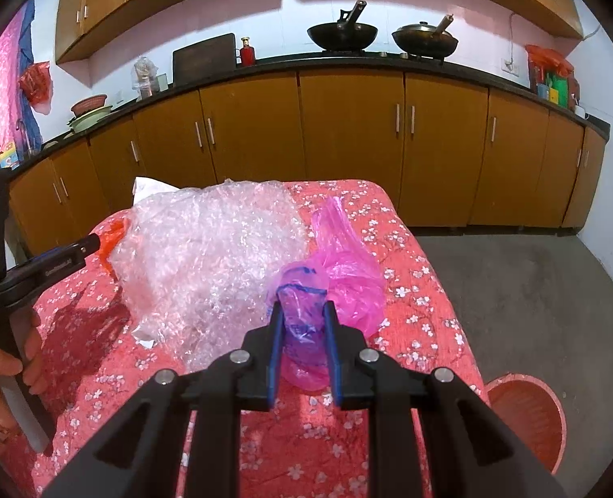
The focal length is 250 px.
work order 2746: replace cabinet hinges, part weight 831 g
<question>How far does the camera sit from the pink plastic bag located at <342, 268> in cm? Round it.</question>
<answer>15cm</answer>
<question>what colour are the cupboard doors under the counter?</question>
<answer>they're brown.</answer>
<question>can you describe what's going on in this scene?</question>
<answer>it's a kitchen with a table in the foreground, covered in a floral cloth and piled with plastic bags. behind it a curved counter with cupboards underneath holds pans and other kitchen items. black gripper fingers reach in from the bottom, and a hand holding a similar black device shows at the left edge.</answer>
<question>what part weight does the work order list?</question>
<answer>831 g</answer>
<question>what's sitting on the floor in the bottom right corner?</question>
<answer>a round plastic tub</answer>
